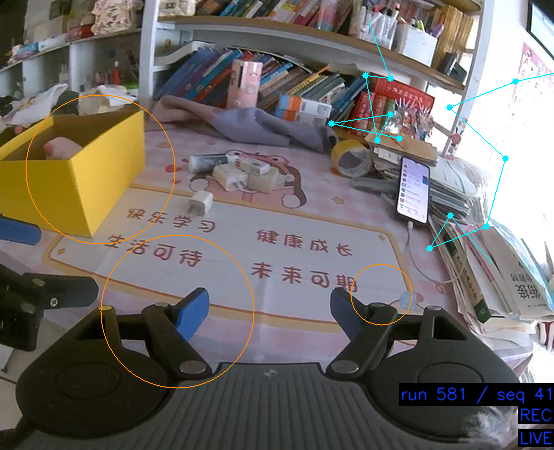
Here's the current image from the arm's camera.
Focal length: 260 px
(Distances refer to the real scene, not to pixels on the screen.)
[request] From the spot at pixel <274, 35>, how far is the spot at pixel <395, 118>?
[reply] Around 43.4 centimeters
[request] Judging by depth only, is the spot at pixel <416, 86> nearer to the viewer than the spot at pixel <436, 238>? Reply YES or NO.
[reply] NO
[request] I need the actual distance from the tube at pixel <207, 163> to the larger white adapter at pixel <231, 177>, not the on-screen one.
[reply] Around 7.0 centimeters
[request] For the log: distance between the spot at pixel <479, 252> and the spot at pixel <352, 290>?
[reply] Around 25.9 centimeters
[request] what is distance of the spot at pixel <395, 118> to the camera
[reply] Around 62.8 centimeters
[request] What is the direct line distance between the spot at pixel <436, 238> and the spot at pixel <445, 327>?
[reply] Around 43.2 centimeters
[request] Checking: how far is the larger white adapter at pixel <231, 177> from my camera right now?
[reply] Around 41.9 centimeters
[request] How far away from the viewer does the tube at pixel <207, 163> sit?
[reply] Around 45.2 centimeters
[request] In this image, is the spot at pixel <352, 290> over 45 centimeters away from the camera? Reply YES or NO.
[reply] NO
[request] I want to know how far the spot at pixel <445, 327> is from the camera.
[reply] Around 6.9 centimeters
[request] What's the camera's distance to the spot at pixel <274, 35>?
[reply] Around 60.7 centimeters
